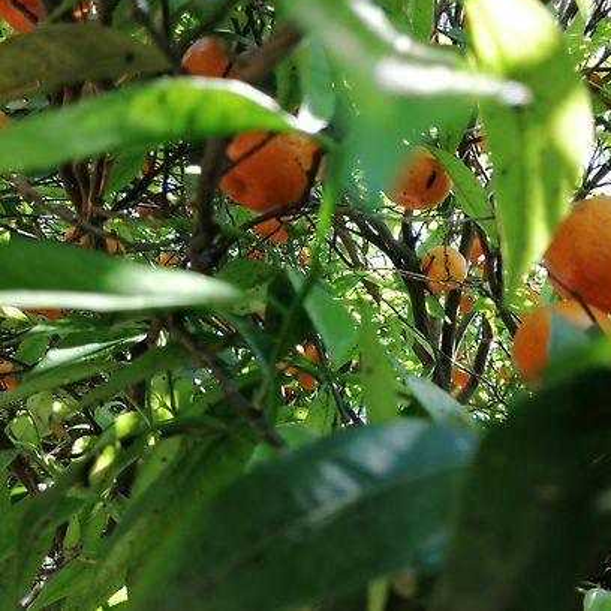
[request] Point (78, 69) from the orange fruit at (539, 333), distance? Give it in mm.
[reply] Roughly 298 mm.
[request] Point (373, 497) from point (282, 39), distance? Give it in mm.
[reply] Roughly 188 mm.
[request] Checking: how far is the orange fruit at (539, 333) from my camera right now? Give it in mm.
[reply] Roughly 783 mm.
